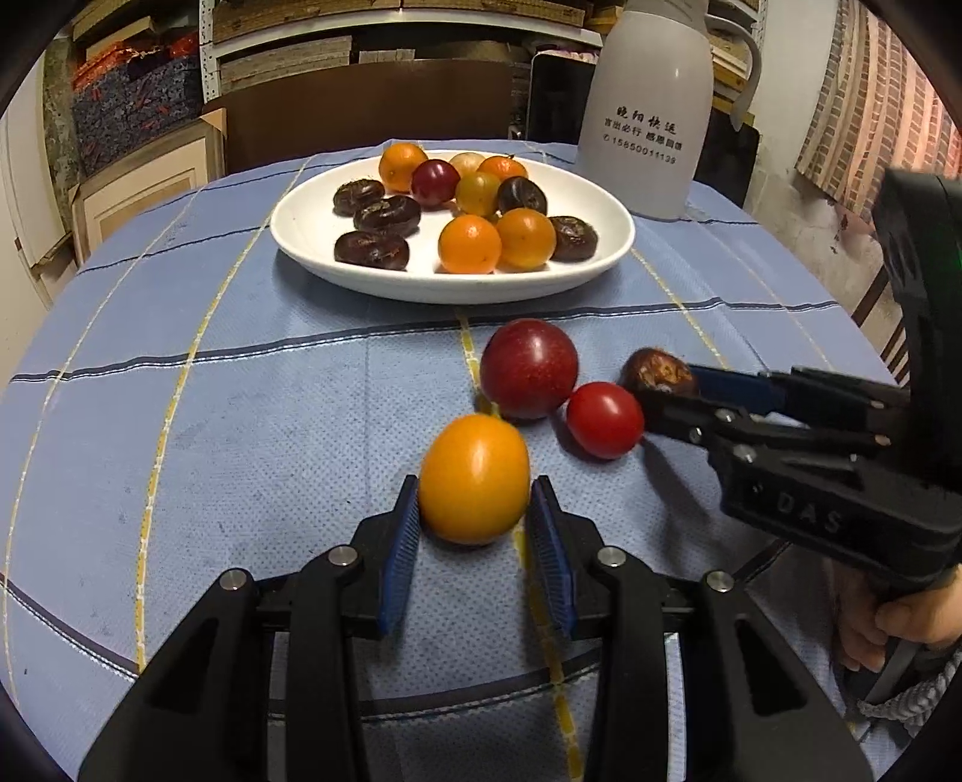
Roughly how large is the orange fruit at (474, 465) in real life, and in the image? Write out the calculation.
Real span ≈ 4.2 cm
Endpoints: (471, 546), (477, 412)
Span in the image = √((477 - 471)² + (546 - 412)²) = 134 px
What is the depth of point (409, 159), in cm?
26.4
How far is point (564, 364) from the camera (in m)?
0.134
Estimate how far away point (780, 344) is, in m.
0.215
